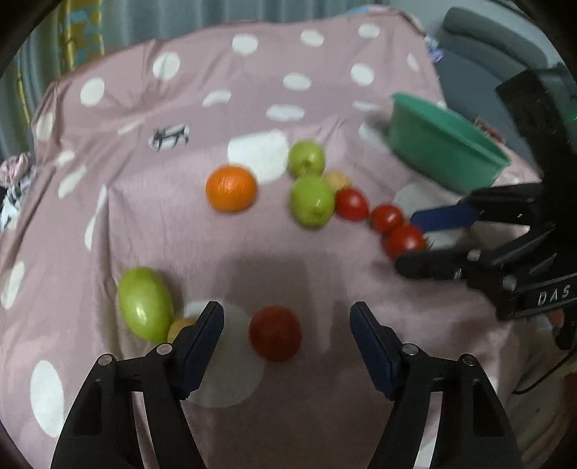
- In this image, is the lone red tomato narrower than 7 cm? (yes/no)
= Yes
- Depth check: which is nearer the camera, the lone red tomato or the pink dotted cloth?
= lone red tomato
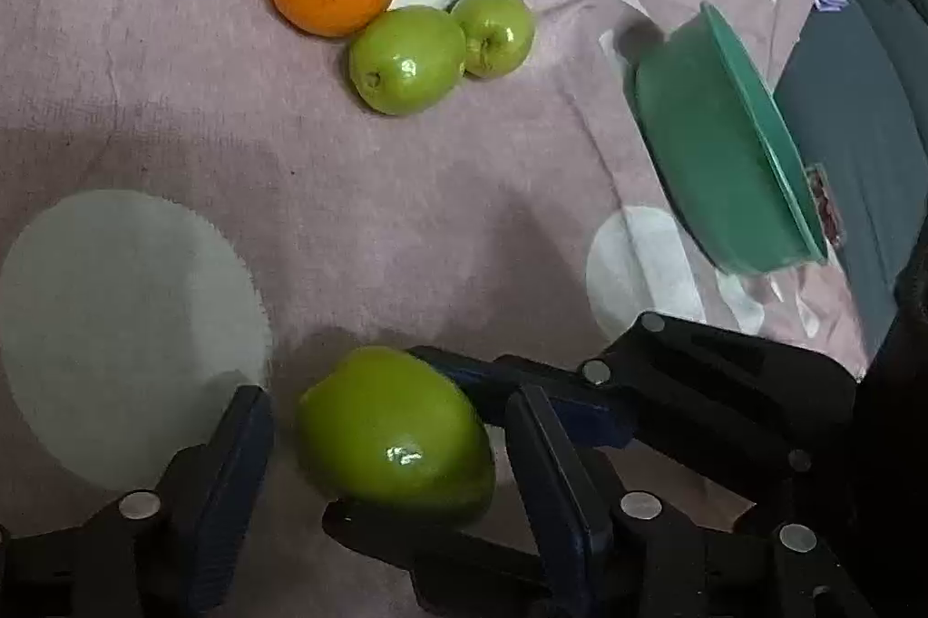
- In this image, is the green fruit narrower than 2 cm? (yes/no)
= No
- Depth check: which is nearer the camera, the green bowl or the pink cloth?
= pink cloth
